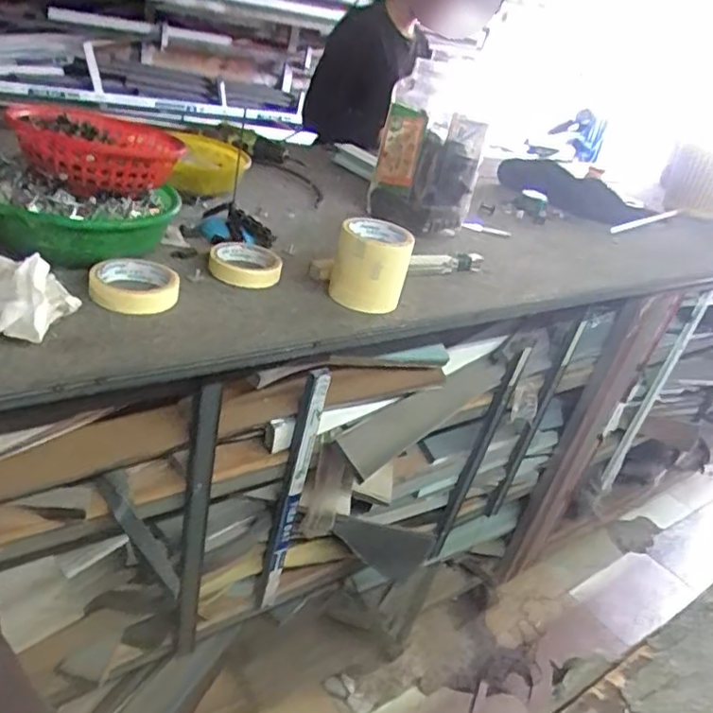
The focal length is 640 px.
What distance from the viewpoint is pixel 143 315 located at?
67.4cm

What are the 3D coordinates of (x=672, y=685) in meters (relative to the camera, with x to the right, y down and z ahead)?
(0.270, 0.281, 0.546)

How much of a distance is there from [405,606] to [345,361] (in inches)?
39.20

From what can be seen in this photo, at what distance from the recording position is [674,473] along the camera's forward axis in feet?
7.900

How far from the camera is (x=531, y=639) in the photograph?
178.8 cm

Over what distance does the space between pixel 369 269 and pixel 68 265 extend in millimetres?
334

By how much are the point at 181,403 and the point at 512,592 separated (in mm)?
1395

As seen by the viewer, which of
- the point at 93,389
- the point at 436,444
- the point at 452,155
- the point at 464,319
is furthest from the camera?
the point at 436,444

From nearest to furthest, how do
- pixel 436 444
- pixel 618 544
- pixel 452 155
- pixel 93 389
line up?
pixel 93 389 < pixel 452 155 < pixel 436 444 < pixel 618 544

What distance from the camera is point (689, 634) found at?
601mm

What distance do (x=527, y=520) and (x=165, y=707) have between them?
94.4 centimetres

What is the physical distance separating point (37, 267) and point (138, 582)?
535 mm

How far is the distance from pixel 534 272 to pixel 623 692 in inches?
26.64

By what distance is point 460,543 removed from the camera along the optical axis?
1.573 metres

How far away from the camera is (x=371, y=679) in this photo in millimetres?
1544

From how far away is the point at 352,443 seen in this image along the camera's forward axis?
0.952 meters

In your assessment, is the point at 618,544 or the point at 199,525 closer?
the point at 199,525

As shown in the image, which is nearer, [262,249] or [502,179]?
[262,249]

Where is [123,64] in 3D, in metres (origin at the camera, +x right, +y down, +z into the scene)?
(-0.686, -0.858, 1.881)

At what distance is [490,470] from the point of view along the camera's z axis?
4.481 ft

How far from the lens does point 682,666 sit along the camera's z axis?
0.569 meters

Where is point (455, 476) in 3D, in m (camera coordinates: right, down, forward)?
(0.194, 0.235, 1.254)
